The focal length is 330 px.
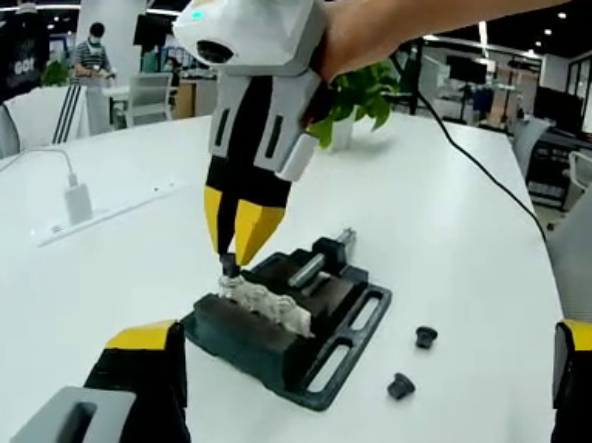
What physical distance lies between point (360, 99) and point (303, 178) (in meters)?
0.283

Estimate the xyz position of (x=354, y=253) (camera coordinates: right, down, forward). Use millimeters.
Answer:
(69, 39, 381)

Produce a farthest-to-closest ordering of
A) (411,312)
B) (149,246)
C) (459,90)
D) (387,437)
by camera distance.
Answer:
(459,90), (149,246), (411,312), (387,437)

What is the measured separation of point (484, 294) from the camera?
0.302 m

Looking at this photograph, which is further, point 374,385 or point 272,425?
point 374,385

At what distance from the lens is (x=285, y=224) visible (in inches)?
17.44

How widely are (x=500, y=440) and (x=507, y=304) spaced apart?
170 mm

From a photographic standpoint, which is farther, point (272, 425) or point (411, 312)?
point (411, 312)

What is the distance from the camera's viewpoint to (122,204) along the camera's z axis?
467 mm

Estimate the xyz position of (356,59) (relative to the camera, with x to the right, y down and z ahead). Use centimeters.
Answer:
(3.5, -10.3, 18.8)

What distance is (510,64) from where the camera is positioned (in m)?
4.827

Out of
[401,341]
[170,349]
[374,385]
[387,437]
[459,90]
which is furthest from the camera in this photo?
[459,90]

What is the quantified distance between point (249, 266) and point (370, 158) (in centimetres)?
55.1

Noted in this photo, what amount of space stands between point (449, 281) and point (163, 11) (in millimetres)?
6994

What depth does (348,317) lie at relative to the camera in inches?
10.68

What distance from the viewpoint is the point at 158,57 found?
3.507 metres

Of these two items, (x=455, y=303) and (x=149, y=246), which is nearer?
(x=455, y=303)

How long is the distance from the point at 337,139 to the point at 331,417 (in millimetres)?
716

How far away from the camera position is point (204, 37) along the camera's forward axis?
0.144m

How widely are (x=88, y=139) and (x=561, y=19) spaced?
6702mm

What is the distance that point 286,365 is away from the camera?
19.5cm

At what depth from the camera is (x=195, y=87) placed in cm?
456.8

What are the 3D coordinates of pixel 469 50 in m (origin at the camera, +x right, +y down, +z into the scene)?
(3.247, -3.334, 5.036)
